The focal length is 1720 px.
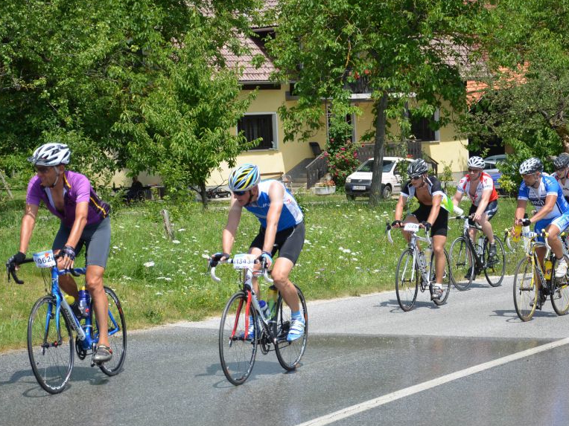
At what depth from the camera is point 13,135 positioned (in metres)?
51.0

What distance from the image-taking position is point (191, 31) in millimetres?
43002

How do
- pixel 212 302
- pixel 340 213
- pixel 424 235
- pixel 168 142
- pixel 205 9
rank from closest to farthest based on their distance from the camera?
pixel 212 302
pixel 424 235
pixel 168 142
pixel 340 213
pixel 205 9

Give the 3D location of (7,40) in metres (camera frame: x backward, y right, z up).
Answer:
(-39.16, -6.27, 3.92)

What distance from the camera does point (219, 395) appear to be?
1353 centimetres

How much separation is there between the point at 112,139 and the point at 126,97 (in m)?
2.73

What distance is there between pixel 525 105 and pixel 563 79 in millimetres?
1851

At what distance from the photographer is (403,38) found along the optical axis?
52.3 m

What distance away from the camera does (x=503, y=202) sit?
57655 millimetres

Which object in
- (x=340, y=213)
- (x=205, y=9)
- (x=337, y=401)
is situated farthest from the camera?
(x=205, y=9)

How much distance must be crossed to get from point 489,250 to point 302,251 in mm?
4666

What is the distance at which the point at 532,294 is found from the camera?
793 inches

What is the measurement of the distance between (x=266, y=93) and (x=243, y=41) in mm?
2668

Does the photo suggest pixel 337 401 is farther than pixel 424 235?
No

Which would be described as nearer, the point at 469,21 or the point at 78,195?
the point at 78,195

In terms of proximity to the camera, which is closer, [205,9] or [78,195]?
[78,195]

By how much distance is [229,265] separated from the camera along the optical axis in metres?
27.0

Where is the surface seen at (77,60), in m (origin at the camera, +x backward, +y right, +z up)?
(-40.93, -4.92, 3.62)

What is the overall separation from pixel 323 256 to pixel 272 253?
14909mm

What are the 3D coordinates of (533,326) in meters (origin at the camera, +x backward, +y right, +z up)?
(-19.47, 2.82, -1.28)

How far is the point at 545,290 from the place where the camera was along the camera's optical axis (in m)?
20.3

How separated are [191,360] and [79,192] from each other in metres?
2.85

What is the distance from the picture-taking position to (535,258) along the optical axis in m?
20.1
